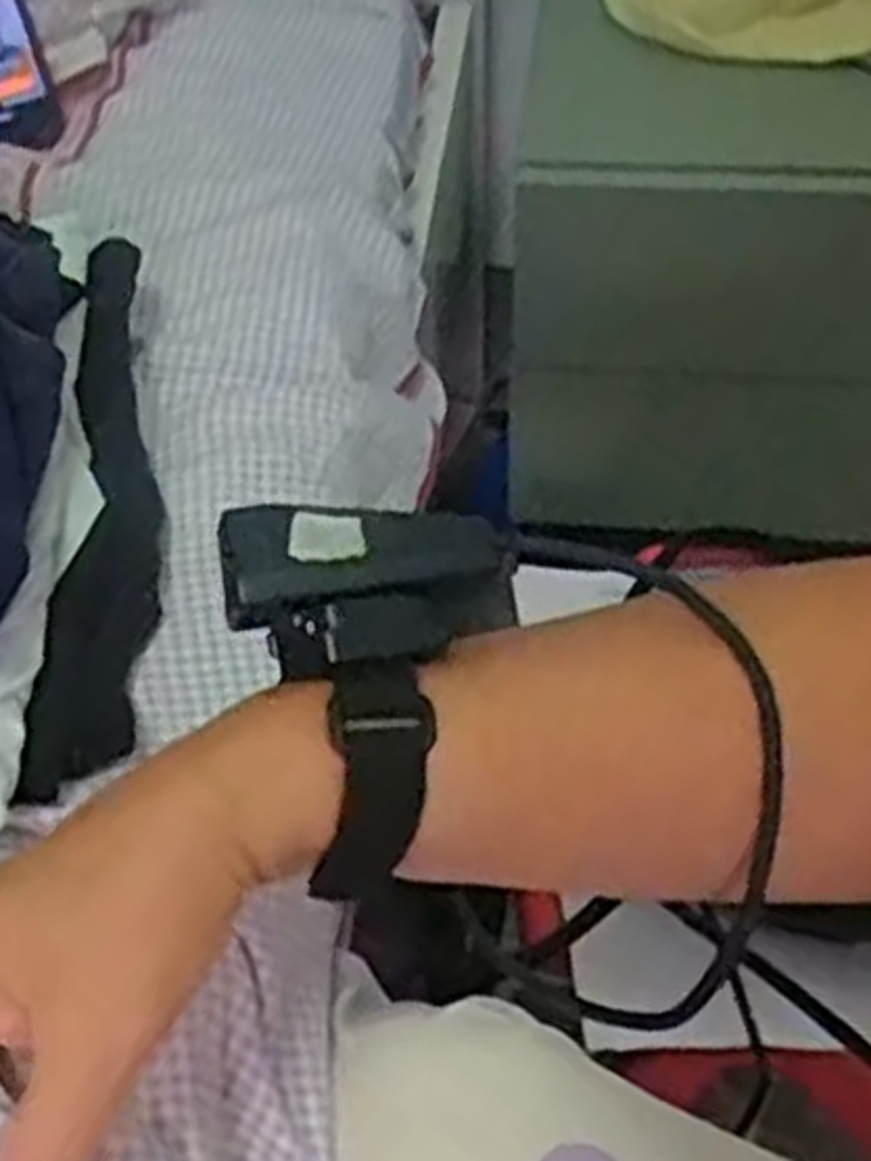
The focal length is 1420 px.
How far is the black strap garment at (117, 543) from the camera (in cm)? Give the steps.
Opposite edges: (131, 243), (53, 803)
Real size ≈ 20.6 cm
Size in the image = √((131 - 53)² + (803 - 243)²) = 565 px
Distance = focal length · real size / size in the image = 1420 · 20.6 / 565 = 51.8 cm
